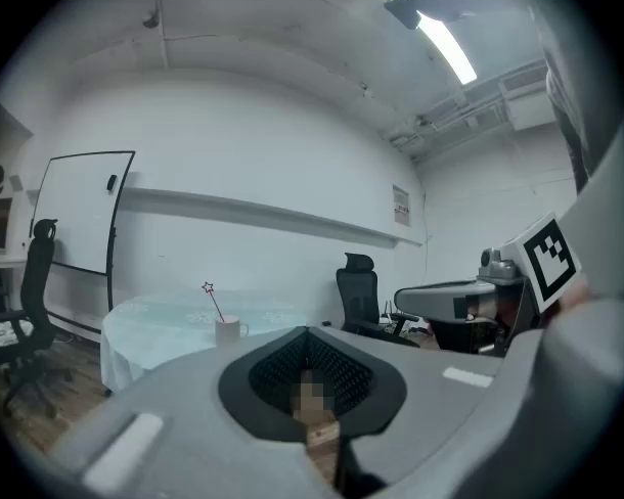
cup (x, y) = (227, 330)
